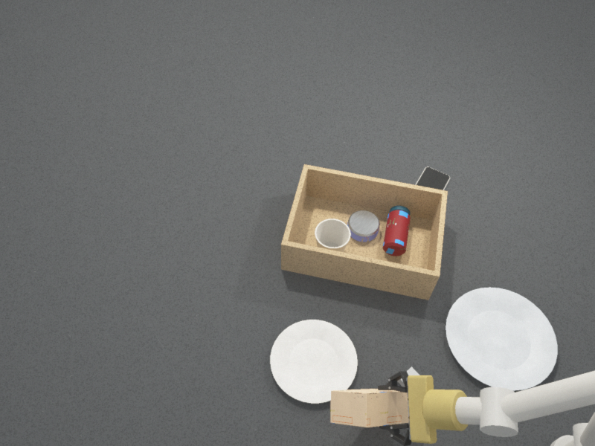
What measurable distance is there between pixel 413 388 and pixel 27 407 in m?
0.836

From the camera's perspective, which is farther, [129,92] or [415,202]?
[129,92]

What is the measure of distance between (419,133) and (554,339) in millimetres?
722

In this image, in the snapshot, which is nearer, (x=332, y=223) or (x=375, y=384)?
(x=375, y=384)

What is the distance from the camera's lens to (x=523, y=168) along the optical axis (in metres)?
1.688

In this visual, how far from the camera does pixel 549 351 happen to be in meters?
1.343

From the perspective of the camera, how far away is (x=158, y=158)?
5.492 feet

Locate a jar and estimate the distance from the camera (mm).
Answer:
[396,231], 1471 mm

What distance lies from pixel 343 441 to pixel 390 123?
38.35 inches

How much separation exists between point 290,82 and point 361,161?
0.401 meters

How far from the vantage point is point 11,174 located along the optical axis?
1.627m

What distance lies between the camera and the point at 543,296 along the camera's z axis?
1.445m

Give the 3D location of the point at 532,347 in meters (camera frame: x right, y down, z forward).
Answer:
(0.561, 0.297, 1.360)

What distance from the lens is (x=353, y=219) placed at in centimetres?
152.0

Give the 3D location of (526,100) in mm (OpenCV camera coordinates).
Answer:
(745, -397, 1855)

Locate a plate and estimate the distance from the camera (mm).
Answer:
(313, 360), 1328 mm

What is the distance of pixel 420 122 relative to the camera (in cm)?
178.7

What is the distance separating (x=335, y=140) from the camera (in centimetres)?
173.4

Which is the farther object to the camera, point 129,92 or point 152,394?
point 129,92
